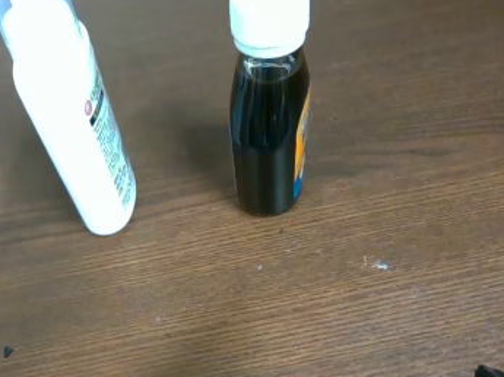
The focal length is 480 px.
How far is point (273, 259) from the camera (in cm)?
23.6
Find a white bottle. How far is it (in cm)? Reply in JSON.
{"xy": [57, 78], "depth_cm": 18.4}
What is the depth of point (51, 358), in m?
0.218
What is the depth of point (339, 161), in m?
0.268
